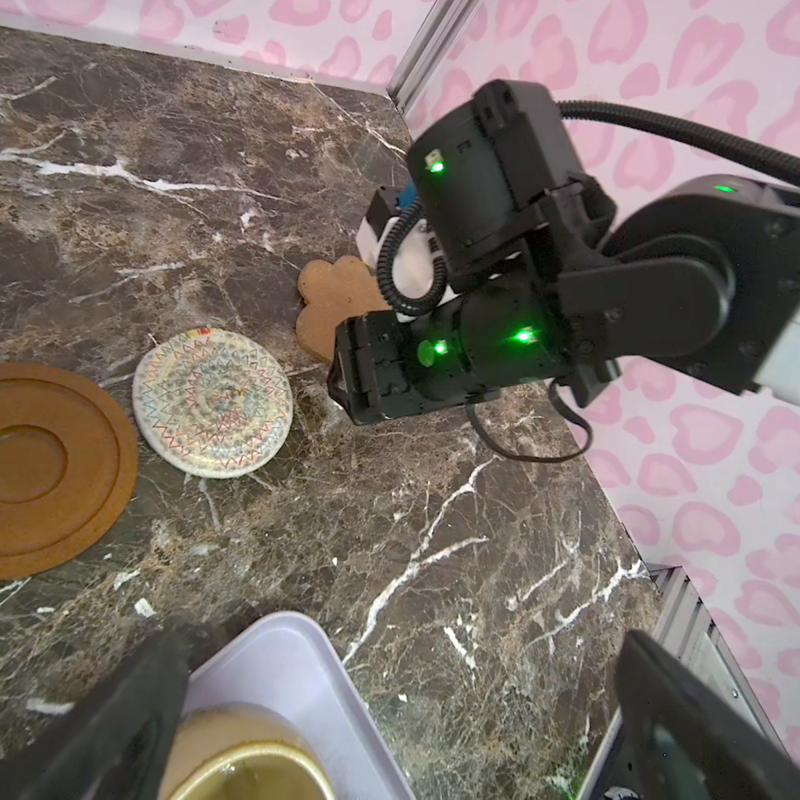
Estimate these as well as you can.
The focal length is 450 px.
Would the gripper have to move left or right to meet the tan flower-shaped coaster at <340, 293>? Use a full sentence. To grasp the tan flower-shaped coaster at <340, 293>, the jaws have to slide left.
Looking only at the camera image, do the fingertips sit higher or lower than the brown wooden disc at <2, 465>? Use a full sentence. The fingertips are lower in the camera image.
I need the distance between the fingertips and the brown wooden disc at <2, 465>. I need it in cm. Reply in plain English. Distance from the fingertips to the brown wooden disc at <2, 465>: 25.2 cm.
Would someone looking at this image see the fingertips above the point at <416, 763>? Yes.
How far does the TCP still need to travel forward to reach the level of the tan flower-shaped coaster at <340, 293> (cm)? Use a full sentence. For the fingertips to be even with the tan flower-shaped coaster at <340, 293>, the arm must advance 35.2 cm.
